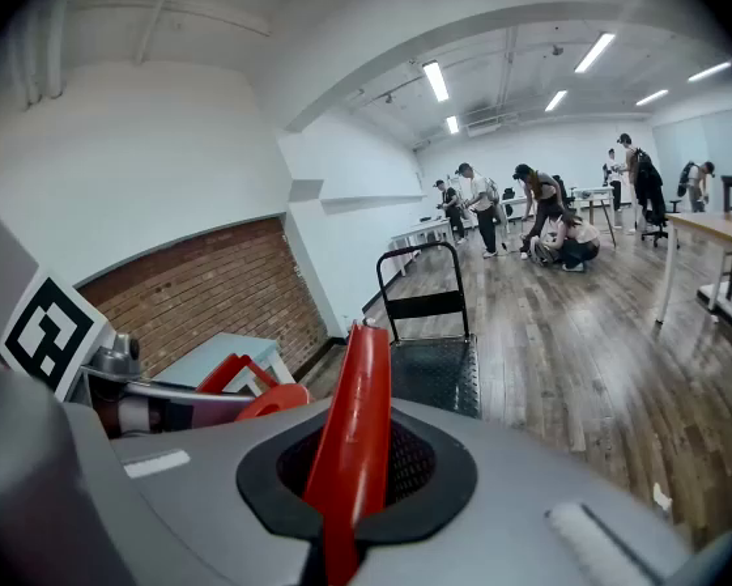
What's the range from the camera to the spot at pixel [292, 255]?
A. 1.07m
B. 1.71m
B. 1.71m

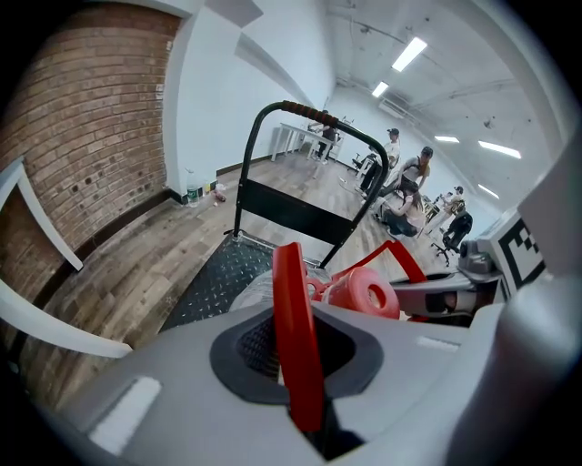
What's the range from the camera to the red handle @ [294, 309]?
A. 0.03m
B. 0.07m
B. 0.07m

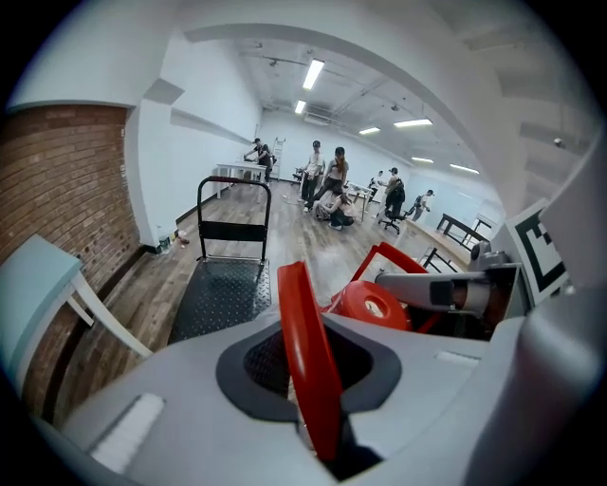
What's the range from the camera to the spot at pixel [242, 306]?
A. 0.80m
B. 1.42m
A. 0.80m

